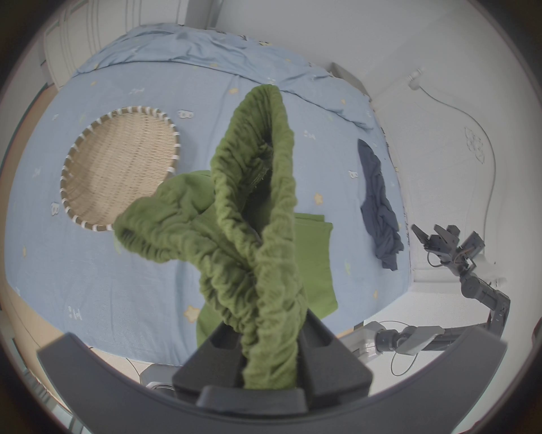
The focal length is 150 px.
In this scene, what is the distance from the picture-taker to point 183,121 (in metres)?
0.307

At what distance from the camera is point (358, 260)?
17.47 inches

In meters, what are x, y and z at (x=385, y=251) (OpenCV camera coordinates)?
(0.433, 0.127, 0.459)

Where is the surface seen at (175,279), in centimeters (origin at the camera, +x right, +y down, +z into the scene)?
(-18.8, 12.2, 24.4)

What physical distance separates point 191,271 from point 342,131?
76.4 cm

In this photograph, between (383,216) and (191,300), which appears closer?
(191,300)

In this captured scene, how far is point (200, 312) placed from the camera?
9.65 inches

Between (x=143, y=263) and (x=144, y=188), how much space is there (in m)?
0.154

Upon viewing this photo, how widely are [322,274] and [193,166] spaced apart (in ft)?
1.360

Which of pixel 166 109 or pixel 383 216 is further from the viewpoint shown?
pixel 383 216

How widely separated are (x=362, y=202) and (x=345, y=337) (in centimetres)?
50.0

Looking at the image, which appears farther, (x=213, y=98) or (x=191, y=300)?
(x=213, y=98)

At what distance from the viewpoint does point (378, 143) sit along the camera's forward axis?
724 millimetres

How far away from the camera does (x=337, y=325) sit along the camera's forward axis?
1.202 ft

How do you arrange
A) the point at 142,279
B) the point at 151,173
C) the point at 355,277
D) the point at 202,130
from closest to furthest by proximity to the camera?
the point at 142,279
the point at 151,173
the point at 202,130
the point at 355,277

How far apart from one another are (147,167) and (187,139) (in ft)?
0.380

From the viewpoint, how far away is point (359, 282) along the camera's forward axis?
1.409 ft

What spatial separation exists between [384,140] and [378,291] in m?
0.950

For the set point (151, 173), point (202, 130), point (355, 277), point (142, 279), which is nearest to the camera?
point (142, 279)

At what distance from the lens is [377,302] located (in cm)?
46.0

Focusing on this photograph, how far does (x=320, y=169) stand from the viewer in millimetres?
452

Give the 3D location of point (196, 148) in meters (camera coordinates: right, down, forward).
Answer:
(-0.179, -0.164, 0.309)

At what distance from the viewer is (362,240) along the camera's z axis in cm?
47.2
